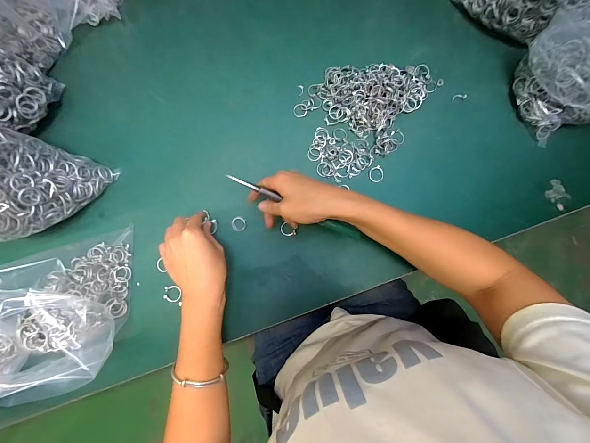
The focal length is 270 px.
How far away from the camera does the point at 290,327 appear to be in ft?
1.605

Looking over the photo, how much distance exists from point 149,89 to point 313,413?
50.5 cm

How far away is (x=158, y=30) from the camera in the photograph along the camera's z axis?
465mm

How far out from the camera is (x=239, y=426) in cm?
48.2

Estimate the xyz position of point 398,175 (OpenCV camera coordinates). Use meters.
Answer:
(0.156, -0.069, 0.413)

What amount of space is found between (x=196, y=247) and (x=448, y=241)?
28.2cm

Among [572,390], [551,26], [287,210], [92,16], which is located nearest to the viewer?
[572,390]

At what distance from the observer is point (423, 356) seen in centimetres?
23.2

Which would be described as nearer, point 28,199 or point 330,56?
point 28,199

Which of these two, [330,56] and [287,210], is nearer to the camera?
[287,210]

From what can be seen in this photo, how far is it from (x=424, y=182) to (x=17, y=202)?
530mm

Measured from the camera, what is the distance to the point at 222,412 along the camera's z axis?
1.059ft

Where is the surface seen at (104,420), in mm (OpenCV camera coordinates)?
(-729, 759, 1046)

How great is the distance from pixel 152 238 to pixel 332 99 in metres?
0.349

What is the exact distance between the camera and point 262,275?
0.398 m

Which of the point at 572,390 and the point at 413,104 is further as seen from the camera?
the point at 413,104

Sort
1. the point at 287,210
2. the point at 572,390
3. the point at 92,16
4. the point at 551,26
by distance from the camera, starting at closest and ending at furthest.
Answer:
the point at 572,390, the point at 287,210, the point at 551,26, the point at 92,16

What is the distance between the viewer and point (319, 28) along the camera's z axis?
0.469 metres

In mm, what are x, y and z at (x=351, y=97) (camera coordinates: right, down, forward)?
(87, -191, 423)

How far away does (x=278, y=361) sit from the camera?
0.480 metres

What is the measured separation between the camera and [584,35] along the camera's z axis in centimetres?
36.5

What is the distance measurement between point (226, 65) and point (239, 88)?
5.0cm

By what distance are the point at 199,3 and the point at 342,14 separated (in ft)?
0.807
